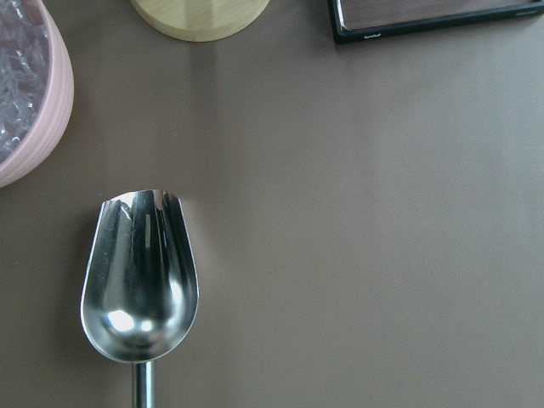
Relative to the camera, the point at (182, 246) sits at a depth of 340 mm.
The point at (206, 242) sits 363 mm from the camera.
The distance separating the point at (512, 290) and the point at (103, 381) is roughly 380 mm.
